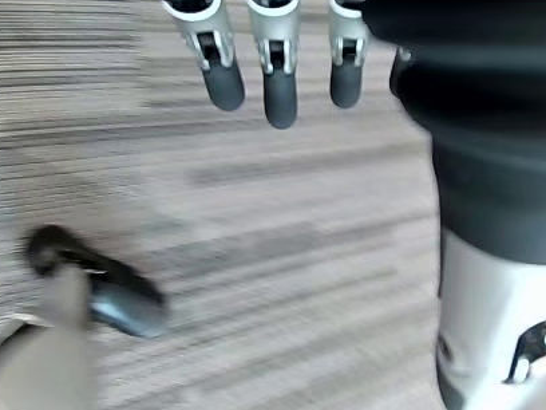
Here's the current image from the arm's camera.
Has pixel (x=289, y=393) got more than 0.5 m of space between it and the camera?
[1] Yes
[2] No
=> 1
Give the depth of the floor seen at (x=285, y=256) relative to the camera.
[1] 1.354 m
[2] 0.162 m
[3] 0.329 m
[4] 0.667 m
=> 4
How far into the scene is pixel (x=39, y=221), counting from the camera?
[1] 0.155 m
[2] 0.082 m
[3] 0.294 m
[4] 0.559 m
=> 4
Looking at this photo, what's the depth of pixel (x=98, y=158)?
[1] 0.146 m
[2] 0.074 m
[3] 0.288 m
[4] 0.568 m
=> 4
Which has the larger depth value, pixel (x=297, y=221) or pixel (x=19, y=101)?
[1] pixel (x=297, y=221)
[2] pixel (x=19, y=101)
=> 1
